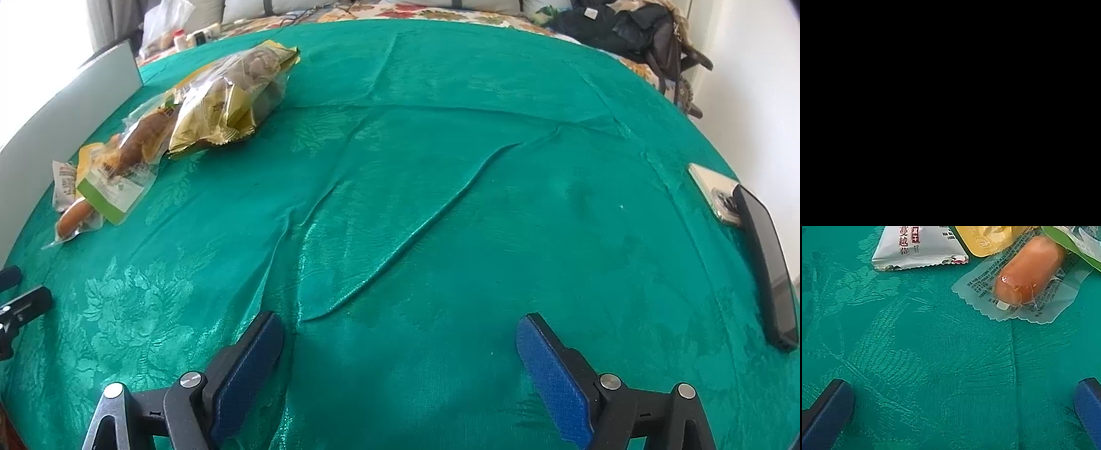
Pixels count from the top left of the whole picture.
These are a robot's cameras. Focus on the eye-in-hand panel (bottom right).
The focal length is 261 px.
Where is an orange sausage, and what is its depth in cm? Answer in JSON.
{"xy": [1028, 270], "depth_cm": 13.5}
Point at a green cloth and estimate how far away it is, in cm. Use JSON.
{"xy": [942, 355], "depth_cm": 12.4}
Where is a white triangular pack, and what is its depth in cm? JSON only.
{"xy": [914, 232], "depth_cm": 14.3}
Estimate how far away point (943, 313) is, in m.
0.139
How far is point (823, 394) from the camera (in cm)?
9.1
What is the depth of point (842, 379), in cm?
11.5
